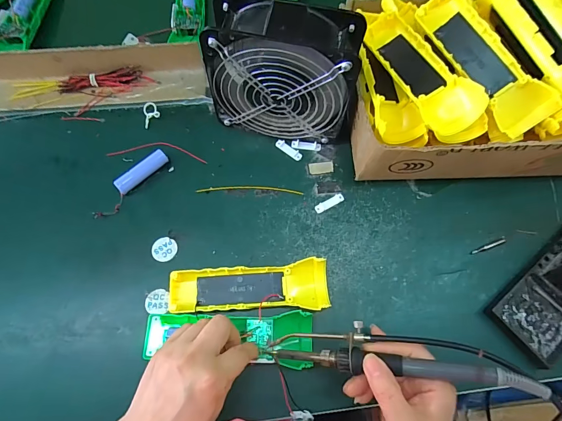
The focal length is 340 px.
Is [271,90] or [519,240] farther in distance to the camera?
[519,240]

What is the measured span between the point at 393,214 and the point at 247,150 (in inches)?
7.68

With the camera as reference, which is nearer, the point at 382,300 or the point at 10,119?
the point at 382,300

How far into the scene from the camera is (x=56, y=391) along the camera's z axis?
0.330 metres

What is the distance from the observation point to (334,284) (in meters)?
0.376

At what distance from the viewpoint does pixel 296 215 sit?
402 mm

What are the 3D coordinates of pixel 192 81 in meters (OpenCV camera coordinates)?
(-0.120, -0.176, 0.462)

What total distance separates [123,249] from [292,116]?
0.792ft

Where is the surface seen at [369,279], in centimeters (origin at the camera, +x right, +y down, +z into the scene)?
(9.9, 7.6, 37.7)

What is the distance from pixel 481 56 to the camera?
0.347m

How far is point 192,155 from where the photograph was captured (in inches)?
16.69

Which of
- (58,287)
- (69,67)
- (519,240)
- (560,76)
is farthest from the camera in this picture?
(69,67)

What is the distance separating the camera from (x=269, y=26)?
30.3cm

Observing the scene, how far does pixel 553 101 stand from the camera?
0.318 meters

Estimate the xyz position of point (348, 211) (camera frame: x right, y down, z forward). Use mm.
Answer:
(81, 1, 406)

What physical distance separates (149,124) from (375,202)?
11.92 inches

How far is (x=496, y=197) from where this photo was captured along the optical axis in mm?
422

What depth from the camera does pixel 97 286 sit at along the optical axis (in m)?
0.363

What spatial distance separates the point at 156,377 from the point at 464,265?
335 millimetres

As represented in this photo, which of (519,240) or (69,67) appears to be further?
(69,67)

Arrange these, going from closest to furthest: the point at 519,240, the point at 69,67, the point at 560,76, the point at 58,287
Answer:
the point at 560,76, the point at 58,287, the point at 519,240, the point at 69,67

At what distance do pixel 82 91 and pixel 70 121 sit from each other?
45mm

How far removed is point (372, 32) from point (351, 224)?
224 millimetres
